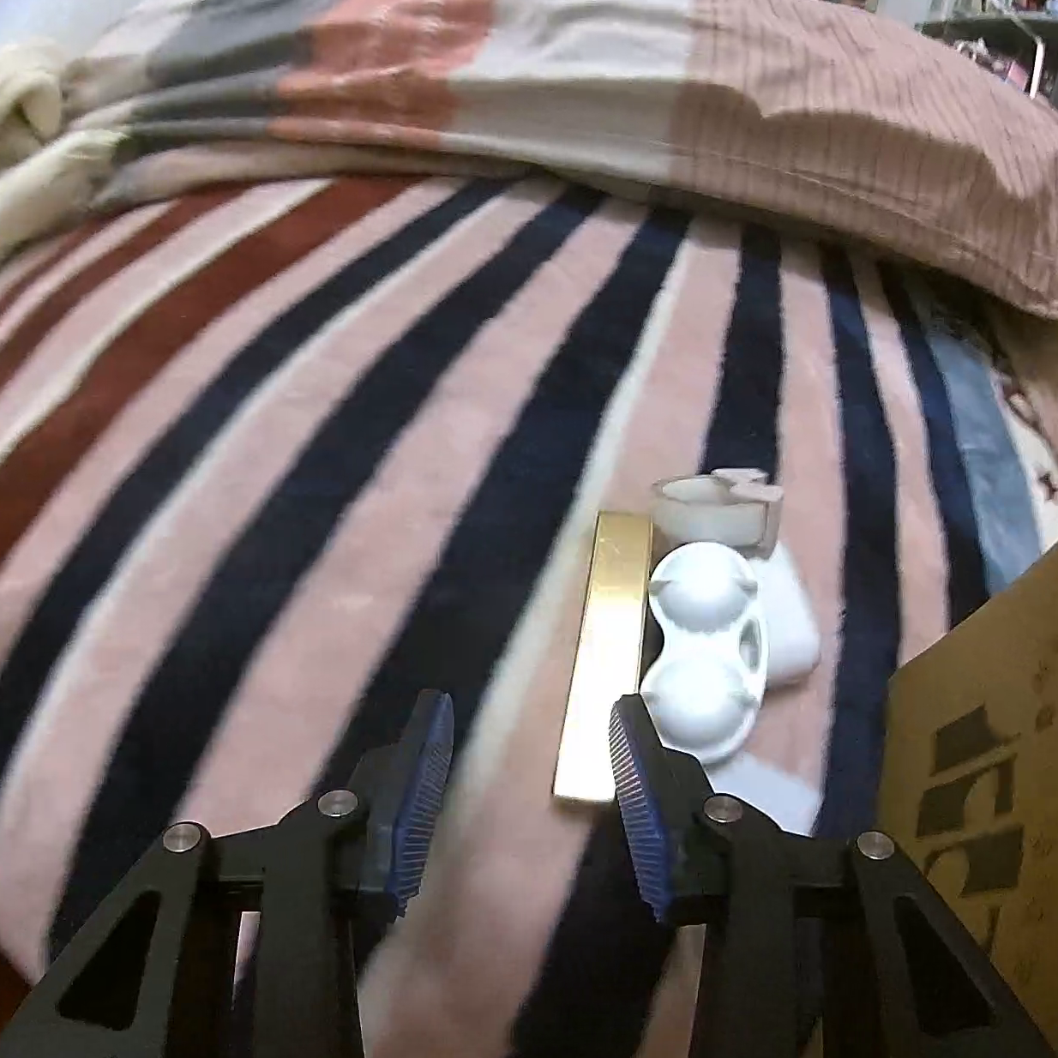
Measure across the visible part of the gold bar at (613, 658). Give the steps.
Real size ≈ 1.7 cm
Edge pixels: (577, 653), (640, 663)
Apparent size = √((640 − 577)² + (663 − 653)²) = 64 px
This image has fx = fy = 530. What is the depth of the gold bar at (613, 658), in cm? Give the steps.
Distance from the camera = focal length × real size ÷ apparent size = 530 × 1.7 ÷ 64 = 14.1 cm
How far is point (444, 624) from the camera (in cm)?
15.3
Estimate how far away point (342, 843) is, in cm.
7.0
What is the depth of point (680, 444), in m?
0.196
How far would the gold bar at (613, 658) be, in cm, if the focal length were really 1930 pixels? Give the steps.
Distance from the camera = focal length × real size ÷ apparent size = 1930 × 1.7 ÷ 64 = 51.3 cm
